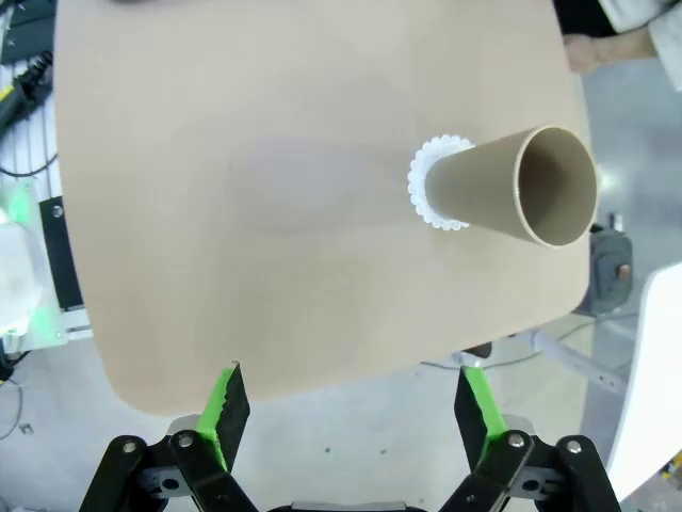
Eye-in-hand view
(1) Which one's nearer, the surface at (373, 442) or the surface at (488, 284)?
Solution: The surface at (488, 284).
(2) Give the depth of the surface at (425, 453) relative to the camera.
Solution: Approximately 1.49 meters.
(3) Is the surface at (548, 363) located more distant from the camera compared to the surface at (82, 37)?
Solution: Yes.
